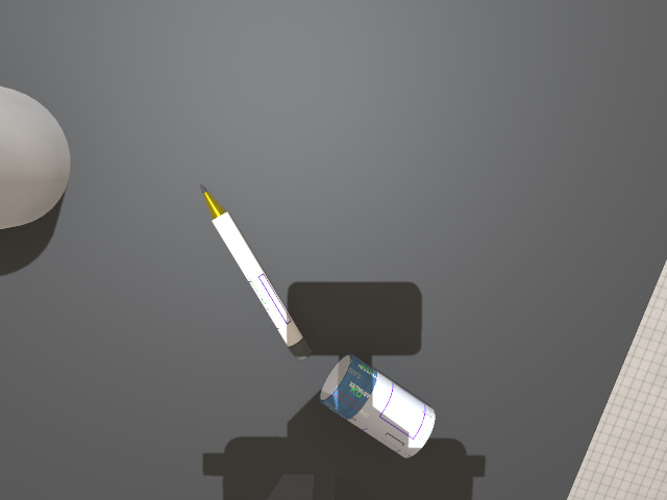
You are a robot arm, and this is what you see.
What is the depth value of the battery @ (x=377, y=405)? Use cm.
Approximately 30.0 cm.
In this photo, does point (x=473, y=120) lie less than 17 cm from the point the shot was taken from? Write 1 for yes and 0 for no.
0
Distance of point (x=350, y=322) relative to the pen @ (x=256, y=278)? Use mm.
My estimate is 63 mm.
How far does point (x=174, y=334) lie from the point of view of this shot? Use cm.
About 32.2 cm.
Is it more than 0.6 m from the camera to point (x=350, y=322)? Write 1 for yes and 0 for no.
0
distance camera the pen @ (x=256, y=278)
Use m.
The depth is 0.309 m.
